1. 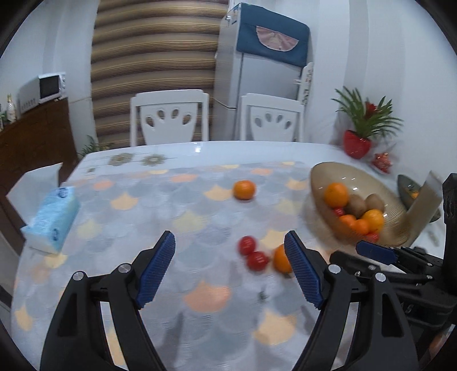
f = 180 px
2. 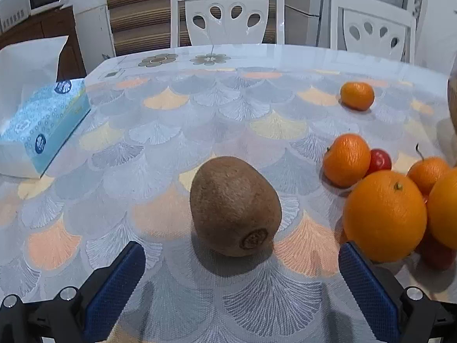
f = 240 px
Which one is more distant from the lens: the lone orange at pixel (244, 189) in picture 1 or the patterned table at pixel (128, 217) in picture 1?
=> The lone orange.
